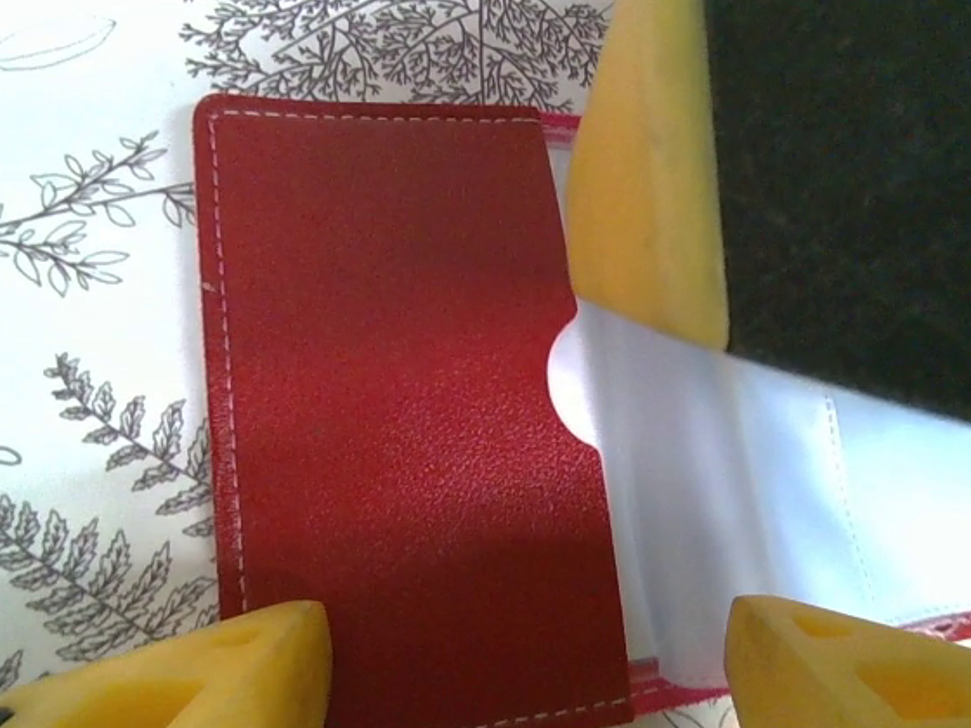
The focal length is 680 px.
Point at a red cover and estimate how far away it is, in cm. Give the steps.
Location: (404, 484)
Opposite edges: (214, 443), (549, 399)
Size in pixels = √((549 − 214)² + (443 − 399)²) = 338 px
Real size ≈ 5.2 cm
Distance = focal length × real size ÷ size in pixels = 680 × 5.2 ÷ 338 = 10.5 cm
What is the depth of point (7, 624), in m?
0.091
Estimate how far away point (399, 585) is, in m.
0.099
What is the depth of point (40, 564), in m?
0.094
